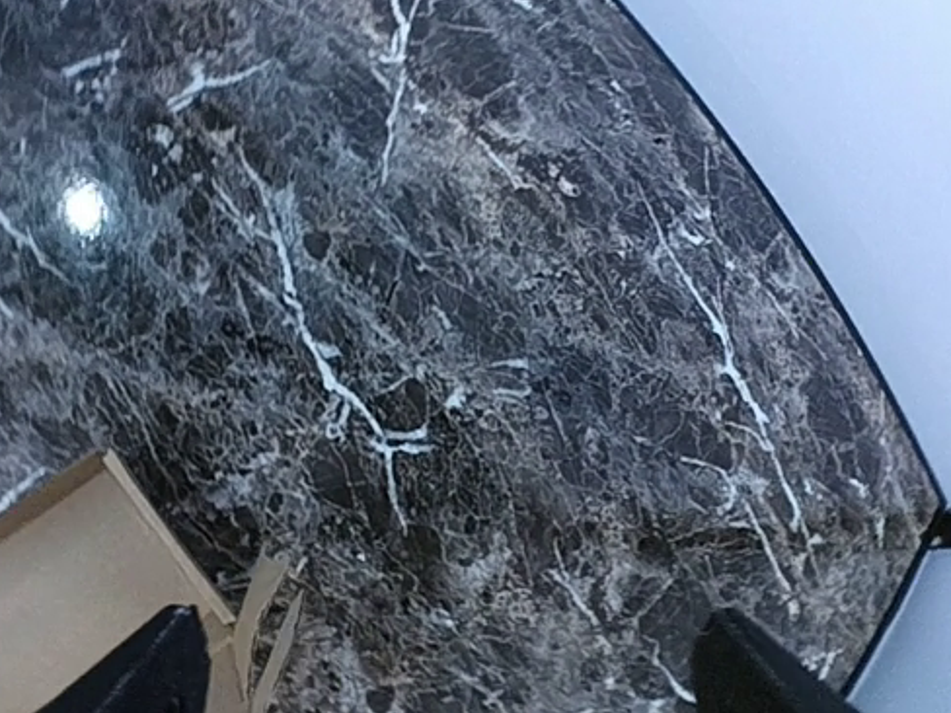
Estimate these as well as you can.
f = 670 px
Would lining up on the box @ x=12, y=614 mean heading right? Nope
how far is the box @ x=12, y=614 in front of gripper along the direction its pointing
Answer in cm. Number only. 10.3
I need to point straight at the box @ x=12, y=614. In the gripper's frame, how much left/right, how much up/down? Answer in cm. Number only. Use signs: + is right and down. [-21.4, 15.4]
